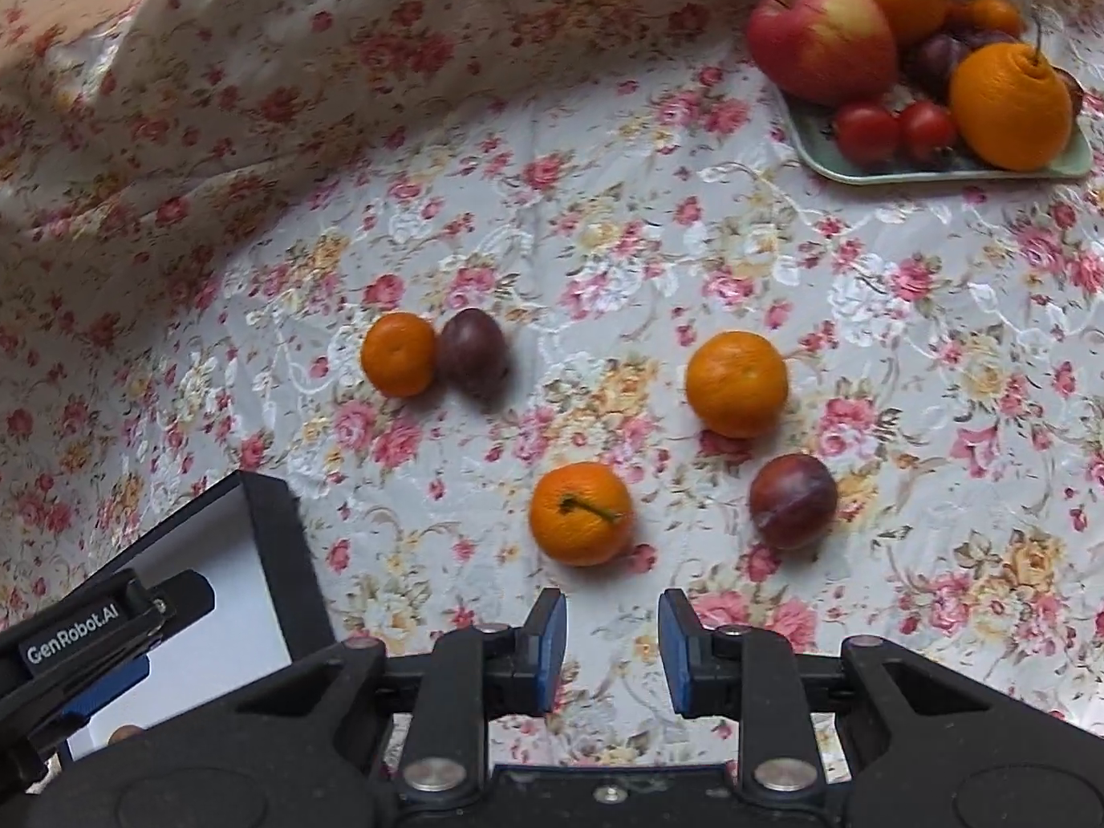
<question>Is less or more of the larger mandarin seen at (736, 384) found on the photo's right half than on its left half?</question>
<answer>More.</answer>
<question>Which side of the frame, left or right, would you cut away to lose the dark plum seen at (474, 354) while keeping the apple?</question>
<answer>Left.</answer>
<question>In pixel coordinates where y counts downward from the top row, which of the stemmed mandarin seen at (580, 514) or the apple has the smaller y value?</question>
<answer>The apple.</answer>
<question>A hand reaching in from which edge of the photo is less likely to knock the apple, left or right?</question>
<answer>Left.</answer>
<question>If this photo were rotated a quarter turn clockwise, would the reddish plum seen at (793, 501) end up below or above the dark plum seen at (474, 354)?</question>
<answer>Below.</answer>
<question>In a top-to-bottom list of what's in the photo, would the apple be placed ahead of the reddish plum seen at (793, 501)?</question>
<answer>Yes.</answer>
